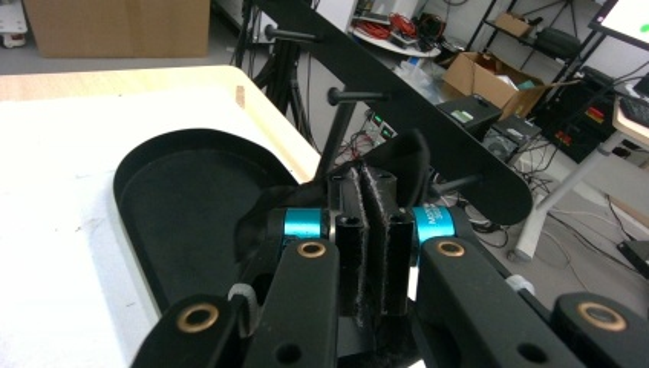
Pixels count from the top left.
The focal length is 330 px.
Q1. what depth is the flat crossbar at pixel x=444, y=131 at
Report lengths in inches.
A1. 6.4 in.

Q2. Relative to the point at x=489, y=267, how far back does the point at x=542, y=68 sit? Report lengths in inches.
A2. 98.6 in.

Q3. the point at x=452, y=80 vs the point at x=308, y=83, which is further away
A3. The point at x=452, y=80.

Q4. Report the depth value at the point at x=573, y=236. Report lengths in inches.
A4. 65.0 in.

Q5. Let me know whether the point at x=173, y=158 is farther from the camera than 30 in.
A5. No.

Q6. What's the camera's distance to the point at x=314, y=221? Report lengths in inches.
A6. 3.3 in.

